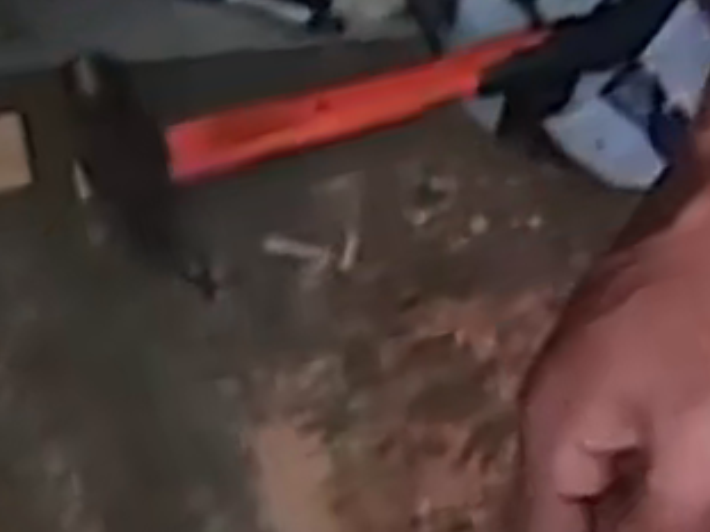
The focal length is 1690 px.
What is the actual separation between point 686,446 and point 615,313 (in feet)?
0.120

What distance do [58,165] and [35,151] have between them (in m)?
0.011

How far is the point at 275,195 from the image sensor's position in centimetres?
64.1

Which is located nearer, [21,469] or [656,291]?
[656,291]

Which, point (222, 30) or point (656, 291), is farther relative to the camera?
point (222, 30)

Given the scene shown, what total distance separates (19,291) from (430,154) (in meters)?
0.160

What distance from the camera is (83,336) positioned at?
625 mm

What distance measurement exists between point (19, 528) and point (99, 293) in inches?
3.53

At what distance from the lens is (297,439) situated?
608 mm

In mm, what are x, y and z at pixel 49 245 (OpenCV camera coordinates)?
(-112, -8, 636)

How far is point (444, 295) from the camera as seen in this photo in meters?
0.631

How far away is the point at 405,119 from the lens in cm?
64.4

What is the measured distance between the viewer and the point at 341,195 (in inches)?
25.28

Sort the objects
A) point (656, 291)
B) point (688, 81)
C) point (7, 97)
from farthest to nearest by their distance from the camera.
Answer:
1. point (7, 97)
2. point (688, 81)
3. point (656, 291)

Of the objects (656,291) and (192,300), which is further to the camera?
(192,300)

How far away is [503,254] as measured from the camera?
2.061ft

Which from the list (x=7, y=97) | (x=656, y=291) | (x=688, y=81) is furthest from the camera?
(x=7, y=97)

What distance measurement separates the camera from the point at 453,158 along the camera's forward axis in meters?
0.647

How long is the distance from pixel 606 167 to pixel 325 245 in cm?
10.9

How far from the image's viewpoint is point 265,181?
64.2 cm

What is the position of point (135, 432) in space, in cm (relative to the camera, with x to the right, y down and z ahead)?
(-7.8, 5.9, 61.1)

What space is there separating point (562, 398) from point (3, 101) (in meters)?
0.318

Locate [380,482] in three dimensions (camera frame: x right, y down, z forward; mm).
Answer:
(9, 77, 600)
